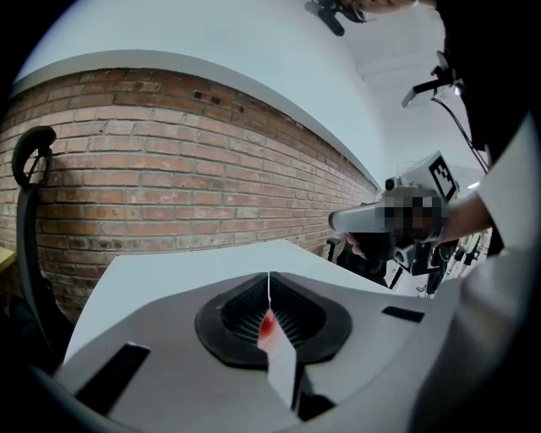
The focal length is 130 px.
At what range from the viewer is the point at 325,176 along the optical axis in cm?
89.3

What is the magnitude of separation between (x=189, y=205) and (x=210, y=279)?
0.872 feet

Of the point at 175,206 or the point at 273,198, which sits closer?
the point at 175,206

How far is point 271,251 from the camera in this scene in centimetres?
55.9

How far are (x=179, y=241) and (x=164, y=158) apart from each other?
0.973 ft

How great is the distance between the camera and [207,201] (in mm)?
452

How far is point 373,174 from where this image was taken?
1389 mm

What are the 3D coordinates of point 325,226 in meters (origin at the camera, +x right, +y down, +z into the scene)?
(0.460, 0.102, 1.023)

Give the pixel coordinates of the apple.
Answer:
(265, 327)

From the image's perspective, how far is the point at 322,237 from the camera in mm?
1032

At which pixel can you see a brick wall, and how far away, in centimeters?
(170, 169), 35.3 centimeters

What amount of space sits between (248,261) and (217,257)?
0.12 meters

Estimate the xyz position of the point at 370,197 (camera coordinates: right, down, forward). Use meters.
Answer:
(1.846, -0.308, 1.991)

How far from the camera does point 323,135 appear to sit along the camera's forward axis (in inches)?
27.31

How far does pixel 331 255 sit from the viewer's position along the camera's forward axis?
978 millimetres

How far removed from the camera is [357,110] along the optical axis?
34.39 inches

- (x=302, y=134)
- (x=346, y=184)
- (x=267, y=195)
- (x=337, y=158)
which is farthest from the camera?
(x=346, y=184)

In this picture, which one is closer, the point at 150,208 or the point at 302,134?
the point at 150,208

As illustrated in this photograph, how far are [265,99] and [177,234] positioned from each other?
646 millimetres
